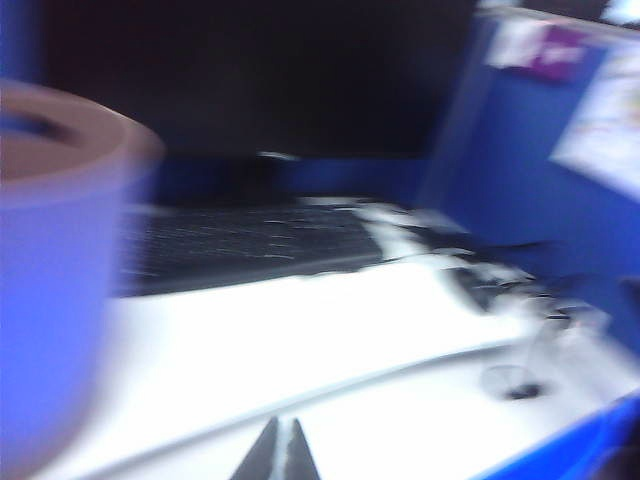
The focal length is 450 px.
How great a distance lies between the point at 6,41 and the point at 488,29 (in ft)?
2.725

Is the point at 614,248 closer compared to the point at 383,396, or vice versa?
the point at 383,396

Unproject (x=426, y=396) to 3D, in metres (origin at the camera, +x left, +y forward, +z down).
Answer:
(-0.124, 0.576, 0.197)

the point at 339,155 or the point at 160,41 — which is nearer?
the point at 160,41

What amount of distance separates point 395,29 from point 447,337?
0.436 metres

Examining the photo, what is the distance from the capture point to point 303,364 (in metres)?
0.513

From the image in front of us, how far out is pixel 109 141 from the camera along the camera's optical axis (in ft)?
1.161

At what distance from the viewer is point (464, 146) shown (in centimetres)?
103.2

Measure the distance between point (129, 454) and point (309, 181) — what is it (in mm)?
592

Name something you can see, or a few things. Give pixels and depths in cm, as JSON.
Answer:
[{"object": "pink trash can", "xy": [55, 271], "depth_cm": 25.1}]

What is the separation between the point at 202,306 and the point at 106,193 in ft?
1.054

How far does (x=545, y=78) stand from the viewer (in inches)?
33.57

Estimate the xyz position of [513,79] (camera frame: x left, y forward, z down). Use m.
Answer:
(-0.368, 0.909, -0.322)

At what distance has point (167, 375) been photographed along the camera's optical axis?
0.458m

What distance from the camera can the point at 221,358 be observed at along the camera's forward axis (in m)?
0.493

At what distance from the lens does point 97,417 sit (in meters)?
0.393

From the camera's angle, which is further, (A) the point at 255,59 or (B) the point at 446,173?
(B) the point at 446,173

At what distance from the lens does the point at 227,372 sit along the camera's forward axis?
478 millimetres
